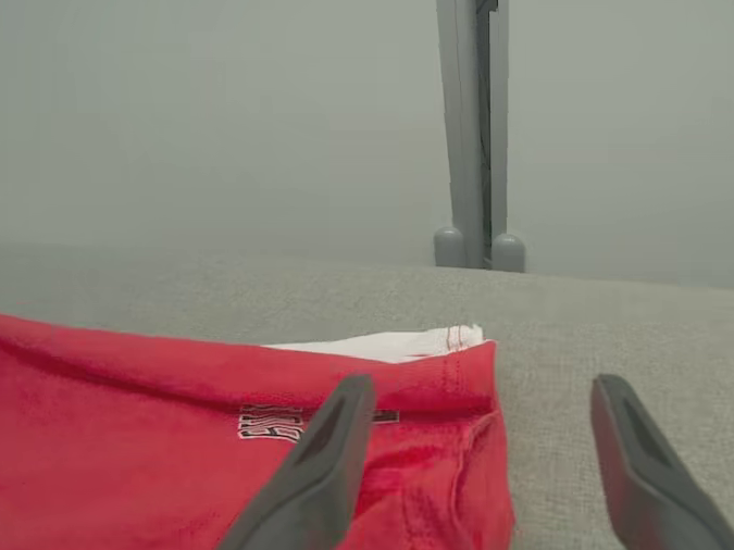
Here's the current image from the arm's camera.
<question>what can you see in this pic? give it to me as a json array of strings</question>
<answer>["red fabric with lettering", "white fabric", "grey uprights", "gripper fingers"]</answer>
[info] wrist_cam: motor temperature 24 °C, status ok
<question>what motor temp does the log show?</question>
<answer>24 °c</answer>
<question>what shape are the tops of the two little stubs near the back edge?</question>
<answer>rounded, like little domes</answer>
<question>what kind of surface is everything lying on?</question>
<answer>it's a flat, grey surface with a slightly speckled, fabric-like texture.</answer>
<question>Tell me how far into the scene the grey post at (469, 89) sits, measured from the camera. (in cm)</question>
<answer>58.1 centimetres</answer>
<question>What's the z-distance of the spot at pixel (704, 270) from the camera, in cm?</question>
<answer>55.4 centimetres</answer>
